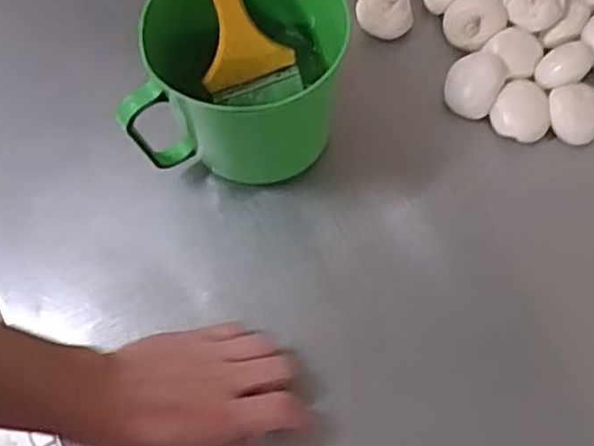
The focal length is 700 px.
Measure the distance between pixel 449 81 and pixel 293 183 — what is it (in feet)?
0.551

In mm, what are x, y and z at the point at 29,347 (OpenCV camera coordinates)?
(-171, 79, 463)

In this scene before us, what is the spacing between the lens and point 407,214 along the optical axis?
1.936ft

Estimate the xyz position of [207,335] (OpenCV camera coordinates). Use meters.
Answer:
(-0.065, 0.081, 0.513)

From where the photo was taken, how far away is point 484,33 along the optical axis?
619mm

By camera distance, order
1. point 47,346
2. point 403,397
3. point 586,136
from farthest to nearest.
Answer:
1. point 586,136
2. point 403,397
3. point 47,346

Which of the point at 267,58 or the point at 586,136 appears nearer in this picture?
the point at 267,58

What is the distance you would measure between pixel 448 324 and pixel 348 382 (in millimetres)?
91

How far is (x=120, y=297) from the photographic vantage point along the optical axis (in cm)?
55.5

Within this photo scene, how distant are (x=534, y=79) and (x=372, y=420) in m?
0.320

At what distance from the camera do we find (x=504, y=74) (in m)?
0.595

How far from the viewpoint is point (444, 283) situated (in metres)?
0.563

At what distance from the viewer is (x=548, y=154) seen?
1.926 ft

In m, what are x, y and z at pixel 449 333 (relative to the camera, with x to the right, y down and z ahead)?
(0.119, 0.086, 0.545)

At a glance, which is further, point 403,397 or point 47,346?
point 403,397

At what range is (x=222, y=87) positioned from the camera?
536 mm

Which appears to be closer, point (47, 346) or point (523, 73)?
point (47, 346)

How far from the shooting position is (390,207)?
1.945ft

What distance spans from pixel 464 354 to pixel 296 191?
19.0 centimetres

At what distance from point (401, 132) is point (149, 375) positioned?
0.298 m

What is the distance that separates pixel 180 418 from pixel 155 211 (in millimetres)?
180

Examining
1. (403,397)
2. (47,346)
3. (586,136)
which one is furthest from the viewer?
(586,136)

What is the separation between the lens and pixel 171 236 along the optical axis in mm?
570
